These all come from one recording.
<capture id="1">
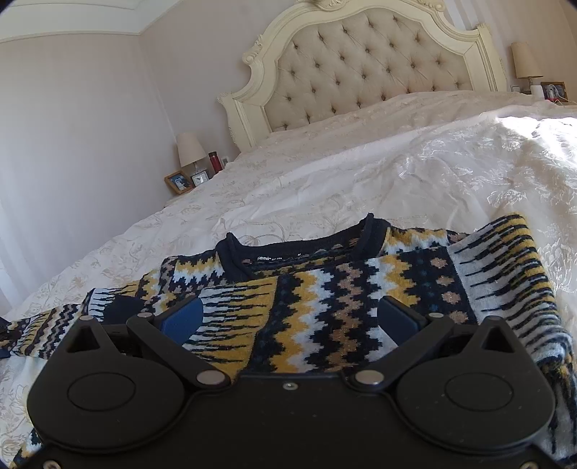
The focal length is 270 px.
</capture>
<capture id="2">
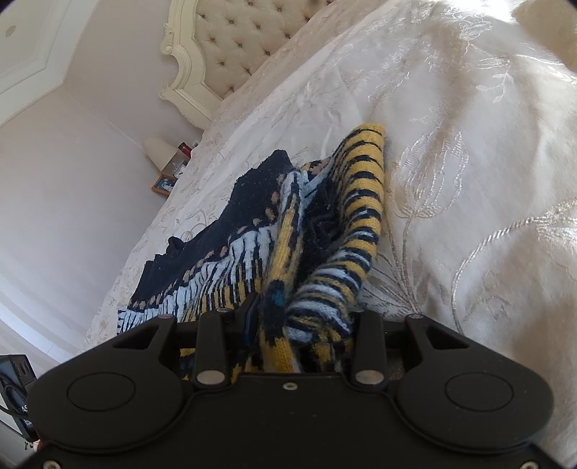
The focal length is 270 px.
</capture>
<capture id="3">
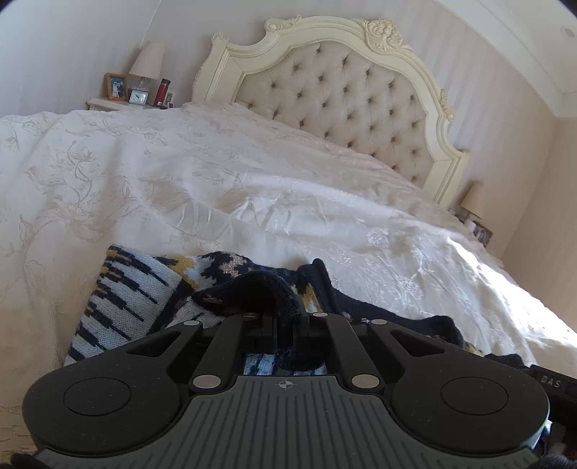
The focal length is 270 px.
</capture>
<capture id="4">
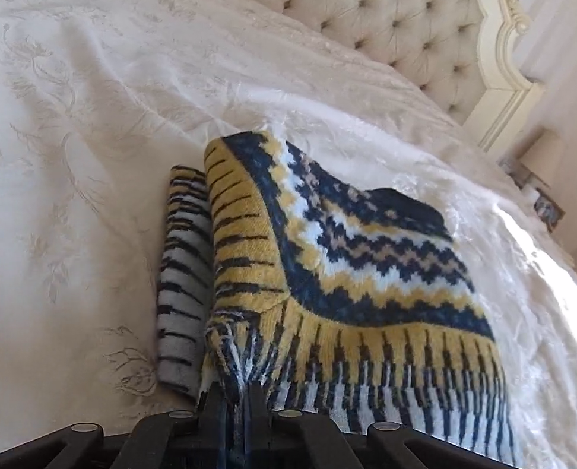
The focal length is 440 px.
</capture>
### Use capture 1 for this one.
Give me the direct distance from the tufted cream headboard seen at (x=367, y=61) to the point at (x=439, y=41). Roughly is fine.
49 centimeters

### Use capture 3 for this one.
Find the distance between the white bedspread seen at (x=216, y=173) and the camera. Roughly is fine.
46 centimeters

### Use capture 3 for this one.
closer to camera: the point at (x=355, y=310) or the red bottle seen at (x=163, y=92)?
the point at (x=355, y=310)

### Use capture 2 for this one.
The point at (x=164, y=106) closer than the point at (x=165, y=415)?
no

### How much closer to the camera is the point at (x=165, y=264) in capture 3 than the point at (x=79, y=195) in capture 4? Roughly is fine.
3 centimeters

